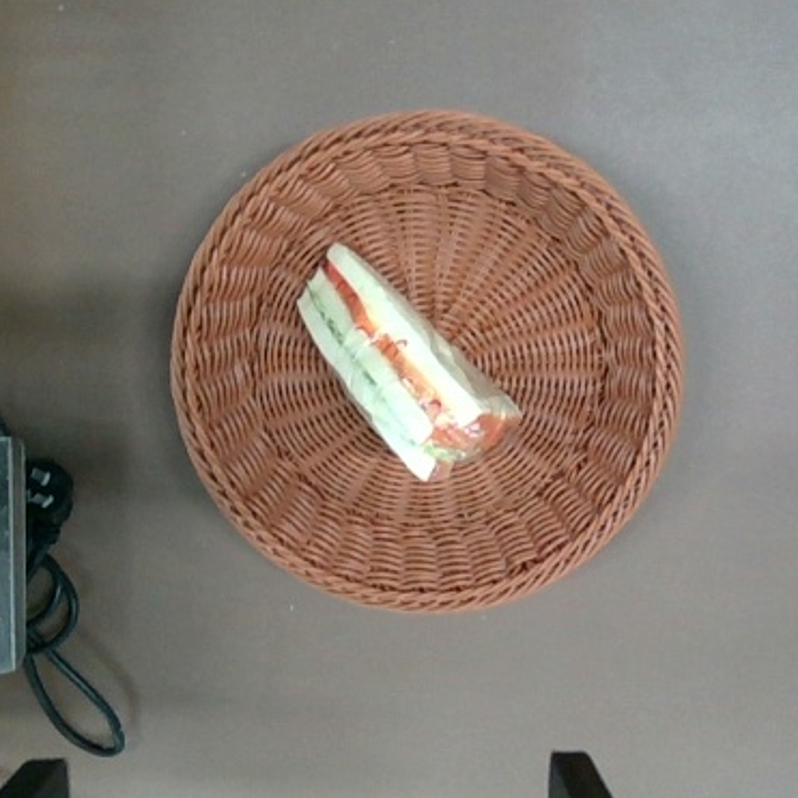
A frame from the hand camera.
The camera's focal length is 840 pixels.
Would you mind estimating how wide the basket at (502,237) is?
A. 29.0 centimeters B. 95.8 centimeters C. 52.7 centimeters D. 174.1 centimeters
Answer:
A. 29.0 centimeters
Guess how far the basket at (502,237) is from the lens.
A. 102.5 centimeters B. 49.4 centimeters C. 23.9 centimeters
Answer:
B. 49.4 centimeters
